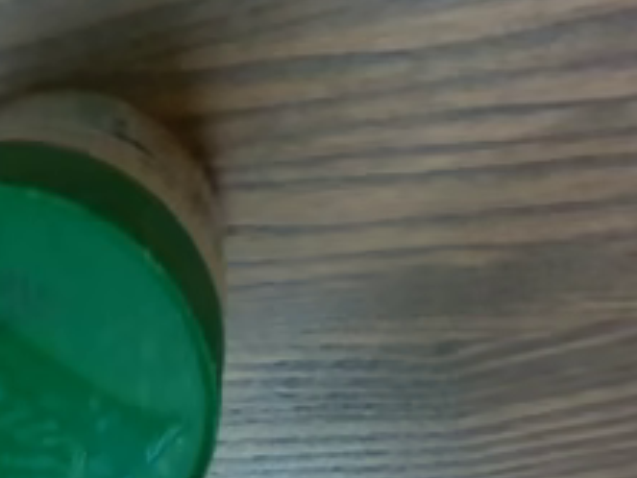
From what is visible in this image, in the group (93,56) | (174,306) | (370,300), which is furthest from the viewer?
(370,300)

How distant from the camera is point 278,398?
223 mm

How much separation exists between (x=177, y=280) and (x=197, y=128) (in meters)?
0.083

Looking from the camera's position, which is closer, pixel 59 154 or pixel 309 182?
pixel 59 154

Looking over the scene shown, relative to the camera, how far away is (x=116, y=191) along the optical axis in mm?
130

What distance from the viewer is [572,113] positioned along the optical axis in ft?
0.694

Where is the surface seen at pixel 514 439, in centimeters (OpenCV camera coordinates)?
(4.3, 4.7, 23.2)

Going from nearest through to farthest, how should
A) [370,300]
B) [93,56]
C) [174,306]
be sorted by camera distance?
[174,306] < [93,56] < [370,300]

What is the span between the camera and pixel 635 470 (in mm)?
237

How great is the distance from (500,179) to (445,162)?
12mm

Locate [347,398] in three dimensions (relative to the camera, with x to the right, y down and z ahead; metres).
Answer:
(0.006, 0.037, 0.225)

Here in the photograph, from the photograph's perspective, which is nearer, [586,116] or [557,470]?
[586,116]

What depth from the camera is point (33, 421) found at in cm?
12.9

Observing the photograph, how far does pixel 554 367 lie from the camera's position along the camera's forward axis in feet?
0.747

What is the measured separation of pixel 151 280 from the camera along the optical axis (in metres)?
0.124

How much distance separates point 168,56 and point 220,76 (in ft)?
0.039

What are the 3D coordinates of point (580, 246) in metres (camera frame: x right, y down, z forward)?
(0.054, 0.002, 0.220)

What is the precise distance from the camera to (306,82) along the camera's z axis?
0.667 ft

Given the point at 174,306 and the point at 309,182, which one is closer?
the point at 174,306

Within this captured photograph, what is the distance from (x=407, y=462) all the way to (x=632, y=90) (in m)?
0.095

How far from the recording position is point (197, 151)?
0.671 ft

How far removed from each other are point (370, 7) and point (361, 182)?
3.7 centimetres

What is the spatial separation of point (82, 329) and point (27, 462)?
23 mm
